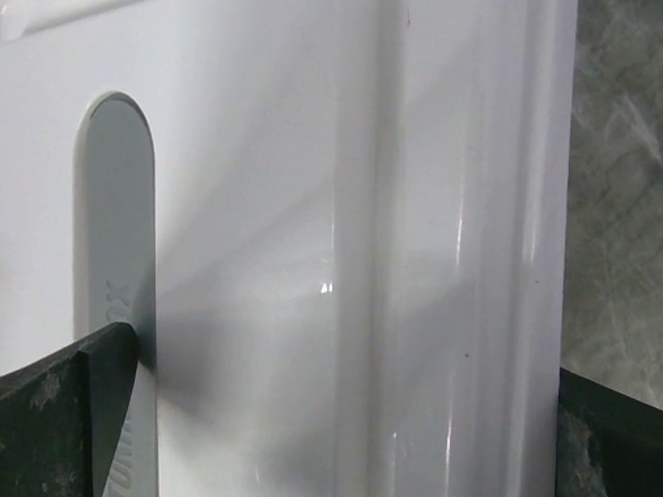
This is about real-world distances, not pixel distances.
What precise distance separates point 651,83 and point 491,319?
0.201 m

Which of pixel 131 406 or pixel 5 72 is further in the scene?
pixel 5 72

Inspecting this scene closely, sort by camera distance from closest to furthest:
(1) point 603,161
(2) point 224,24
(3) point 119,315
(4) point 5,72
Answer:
(2) point 224,24
(3) point 119,315
(4) point 5,72
(1) point 603,161

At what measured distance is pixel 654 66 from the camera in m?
0.244

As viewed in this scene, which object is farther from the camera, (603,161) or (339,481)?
(603,161)

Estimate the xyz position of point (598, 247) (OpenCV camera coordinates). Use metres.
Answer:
(0.120, 0.000, 0.257)

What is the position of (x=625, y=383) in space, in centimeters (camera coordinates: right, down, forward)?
(13.2, 6.1, 25.4)

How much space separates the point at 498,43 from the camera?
0.097 meters

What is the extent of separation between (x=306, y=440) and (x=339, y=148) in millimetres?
60

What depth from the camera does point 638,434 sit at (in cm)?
7.5

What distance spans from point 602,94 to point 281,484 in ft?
0.725

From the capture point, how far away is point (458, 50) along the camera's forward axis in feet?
0.331

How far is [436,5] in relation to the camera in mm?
104

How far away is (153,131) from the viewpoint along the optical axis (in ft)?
0.473

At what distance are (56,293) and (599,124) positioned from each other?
230 millimetres

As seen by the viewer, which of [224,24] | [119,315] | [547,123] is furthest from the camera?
[119,315]

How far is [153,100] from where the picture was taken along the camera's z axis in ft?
0.473

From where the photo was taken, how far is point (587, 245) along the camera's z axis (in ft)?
0.848

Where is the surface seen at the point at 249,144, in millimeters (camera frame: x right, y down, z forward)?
(-18, -23, 126)

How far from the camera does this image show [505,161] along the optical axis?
96 mm

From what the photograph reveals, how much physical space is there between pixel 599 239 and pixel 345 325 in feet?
0.615

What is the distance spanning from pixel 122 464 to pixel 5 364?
2.77 inches

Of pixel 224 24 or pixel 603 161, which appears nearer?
pixel 224 24
